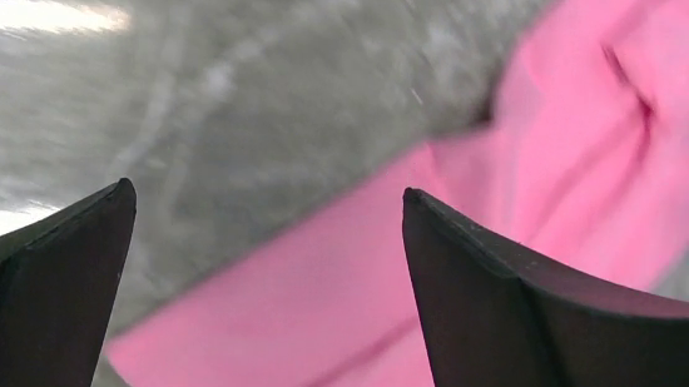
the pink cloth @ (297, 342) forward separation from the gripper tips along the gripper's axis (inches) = 0.4
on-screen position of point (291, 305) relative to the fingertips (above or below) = below
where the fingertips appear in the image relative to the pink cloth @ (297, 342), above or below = above
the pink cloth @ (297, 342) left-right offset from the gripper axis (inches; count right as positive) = +0.5
